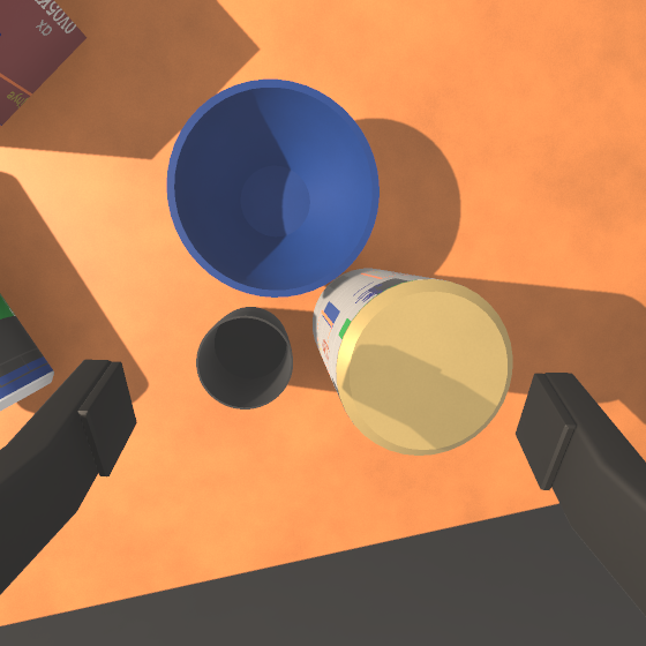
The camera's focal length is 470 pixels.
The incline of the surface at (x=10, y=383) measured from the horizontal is 46°.
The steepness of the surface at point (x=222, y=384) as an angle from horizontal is 89°.
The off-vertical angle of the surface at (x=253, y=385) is 2°.
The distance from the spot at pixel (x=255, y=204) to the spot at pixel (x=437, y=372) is 15 cm.
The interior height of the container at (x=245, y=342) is 5 cm.
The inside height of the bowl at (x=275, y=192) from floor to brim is 4 cm.
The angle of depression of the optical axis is 80°.
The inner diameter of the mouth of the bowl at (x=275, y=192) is 9 cm.
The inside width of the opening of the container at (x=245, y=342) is 5 cm.
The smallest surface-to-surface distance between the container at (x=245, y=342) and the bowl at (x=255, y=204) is 1 cm.
